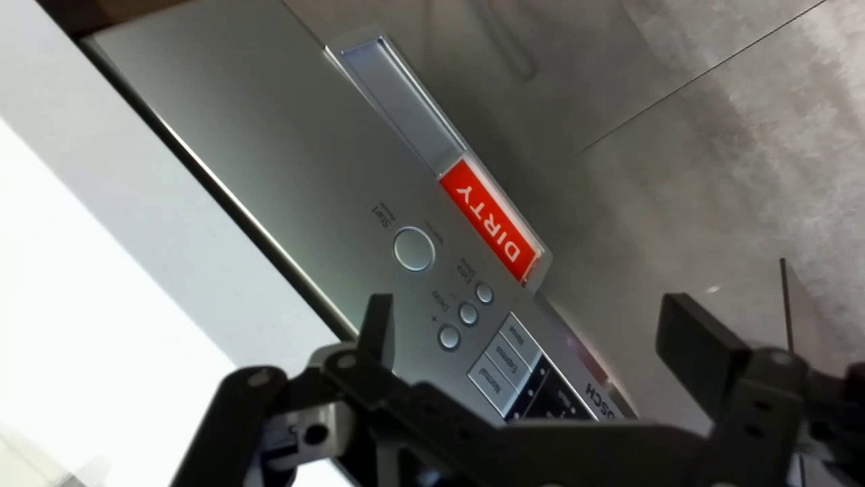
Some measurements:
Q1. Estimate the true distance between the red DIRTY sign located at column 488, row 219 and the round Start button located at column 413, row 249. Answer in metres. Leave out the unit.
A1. 0.071

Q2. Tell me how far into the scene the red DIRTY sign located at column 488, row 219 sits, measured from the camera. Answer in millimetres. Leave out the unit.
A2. 287

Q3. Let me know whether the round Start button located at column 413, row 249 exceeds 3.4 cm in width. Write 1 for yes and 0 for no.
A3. 0

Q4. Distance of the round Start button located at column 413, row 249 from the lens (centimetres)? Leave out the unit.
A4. 23.2

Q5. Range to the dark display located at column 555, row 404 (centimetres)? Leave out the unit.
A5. 25.5

